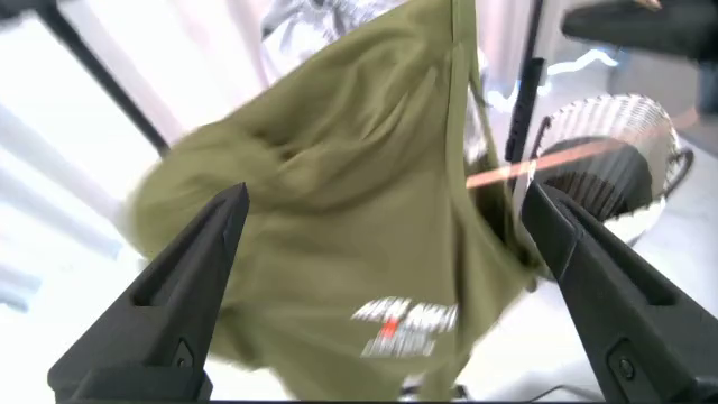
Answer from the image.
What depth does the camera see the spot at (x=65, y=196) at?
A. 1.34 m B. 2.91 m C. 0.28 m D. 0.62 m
A. 1.34 m
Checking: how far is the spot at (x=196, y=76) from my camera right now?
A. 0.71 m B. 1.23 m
B. 1.23 m
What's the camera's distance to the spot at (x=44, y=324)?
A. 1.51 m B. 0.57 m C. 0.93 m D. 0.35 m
A. 1.51 m
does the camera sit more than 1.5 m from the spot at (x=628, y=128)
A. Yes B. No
B. No
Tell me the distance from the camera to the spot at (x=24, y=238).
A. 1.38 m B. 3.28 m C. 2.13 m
A. 1.38 m
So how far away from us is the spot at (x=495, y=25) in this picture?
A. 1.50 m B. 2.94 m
A. 1.50 m
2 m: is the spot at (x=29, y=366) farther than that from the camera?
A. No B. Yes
A. No
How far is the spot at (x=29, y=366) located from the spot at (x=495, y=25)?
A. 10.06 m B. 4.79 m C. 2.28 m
C. 2.28 m
